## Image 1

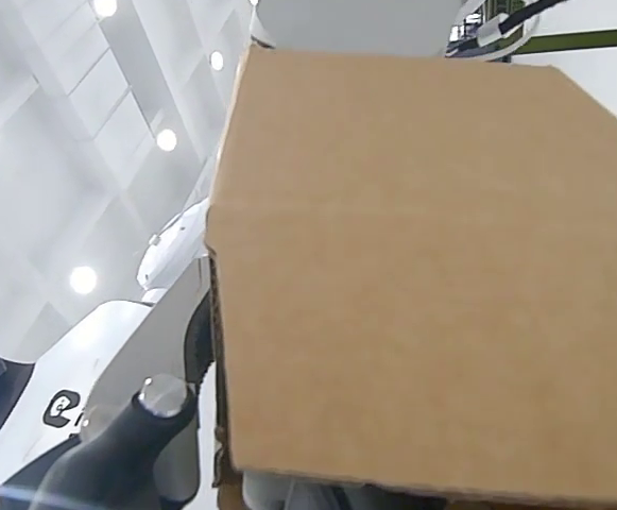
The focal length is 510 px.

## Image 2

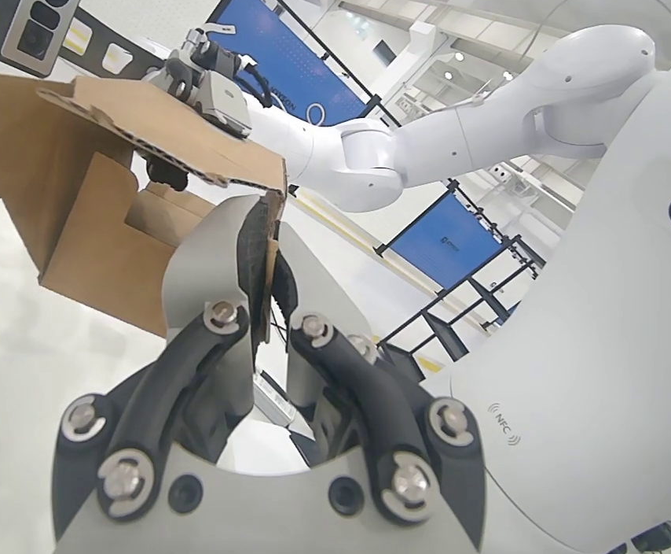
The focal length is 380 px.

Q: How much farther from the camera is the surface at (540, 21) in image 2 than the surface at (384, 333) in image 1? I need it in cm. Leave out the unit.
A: 432.3
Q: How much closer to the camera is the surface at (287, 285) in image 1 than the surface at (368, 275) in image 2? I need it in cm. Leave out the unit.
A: 352.5
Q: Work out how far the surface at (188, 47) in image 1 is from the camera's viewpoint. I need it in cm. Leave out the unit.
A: 472.3
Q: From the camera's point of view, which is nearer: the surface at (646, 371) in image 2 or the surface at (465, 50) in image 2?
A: surface at (646, 371) in image 2
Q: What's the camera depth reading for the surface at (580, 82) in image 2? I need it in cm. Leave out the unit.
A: 41.0
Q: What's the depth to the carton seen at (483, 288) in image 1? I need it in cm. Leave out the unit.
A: 7.7
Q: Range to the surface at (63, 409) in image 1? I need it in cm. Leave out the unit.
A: 38.6
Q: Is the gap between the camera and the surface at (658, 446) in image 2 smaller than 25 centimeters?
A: no
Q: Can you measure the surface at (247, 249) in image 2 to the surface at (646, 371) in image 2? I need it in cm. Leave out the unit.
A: 33.3
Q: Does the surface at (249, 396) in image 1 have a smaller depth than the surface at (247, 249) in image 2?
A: yes
